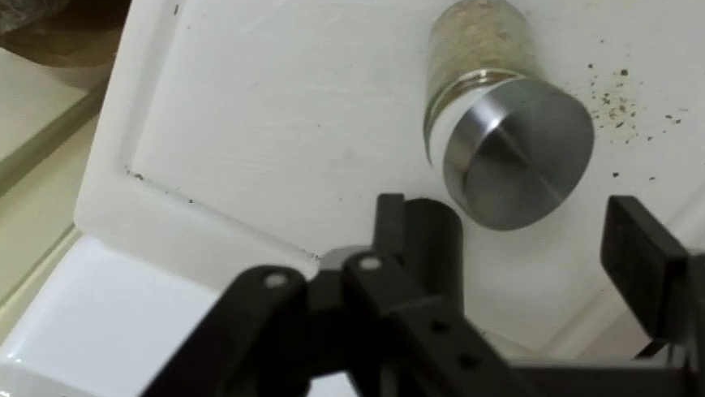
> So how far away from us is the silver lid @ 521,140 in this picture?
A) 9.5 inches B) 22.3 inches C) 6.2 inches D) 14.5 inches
C
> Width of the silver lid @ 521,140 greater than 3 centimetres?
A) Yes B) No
A
